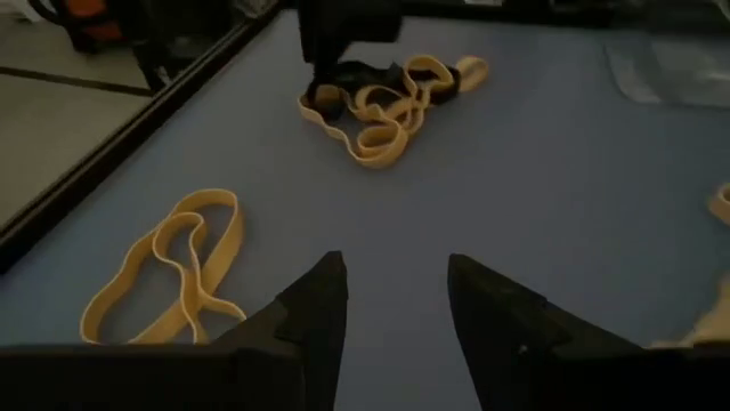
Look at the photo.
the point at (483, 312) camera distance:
8.2 cm
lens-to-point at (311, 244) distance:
28.4 cm
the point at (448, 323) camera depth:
23.8 cm
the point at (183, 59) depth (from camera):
215.6 cm
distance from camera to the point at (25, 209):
30.5 cm
